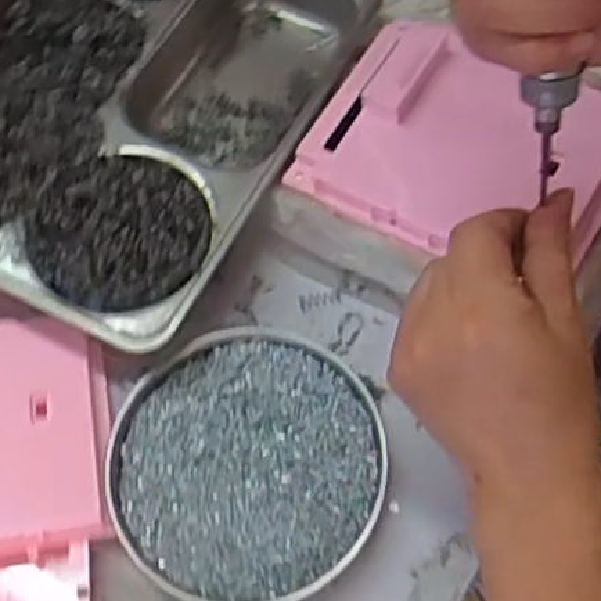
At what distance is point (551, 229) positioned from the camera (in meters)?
0.356

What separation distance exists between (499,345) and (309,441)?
159 mm

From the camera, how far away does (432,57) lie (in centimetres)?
49.1

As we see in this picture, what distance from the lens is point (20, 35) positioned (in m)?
0.538

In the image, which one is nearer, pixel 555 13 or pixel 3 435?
pixel 555 13

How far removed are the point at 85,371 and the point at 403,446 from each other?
0.173 m

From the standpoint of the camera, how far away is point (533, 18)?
28.4 centimetres

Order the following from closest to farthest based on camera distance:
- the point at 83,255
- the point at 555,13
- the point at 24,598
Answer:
the point at 555,13
the point at 24,598
the point at 83,255

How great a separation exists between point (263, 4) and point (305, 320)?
0.736 feet

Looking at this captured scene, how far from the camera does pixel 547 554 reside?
34.1 centimetres

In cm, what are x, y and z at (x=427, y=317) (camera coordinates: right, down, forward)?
(4.9, 0.7, 34.7)

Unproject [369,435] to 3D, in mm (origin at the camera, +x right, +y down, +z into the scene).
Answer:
(34, 68, 456)

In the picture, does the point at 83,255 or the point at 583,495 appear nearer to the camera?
the point at 583,495

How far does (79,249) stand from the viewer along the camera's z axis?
1.551 ft

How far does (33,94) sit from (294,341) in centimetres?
19.5

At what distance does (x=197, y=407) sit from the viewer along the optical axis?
470mm

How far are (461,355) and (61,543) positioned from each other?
0.227 metres

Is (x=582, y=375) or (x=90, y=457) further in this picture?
(x=90, y=457)

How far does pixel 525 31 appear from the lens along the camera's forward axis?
288 millimetres

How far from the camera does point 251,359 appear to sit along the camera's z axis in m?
0.478

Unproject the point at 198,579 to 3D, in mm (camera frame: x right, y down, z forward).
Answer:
(-48, 131, 430)

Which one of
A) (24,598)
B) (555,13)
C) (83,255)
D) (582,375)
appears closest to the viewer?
(555,13)
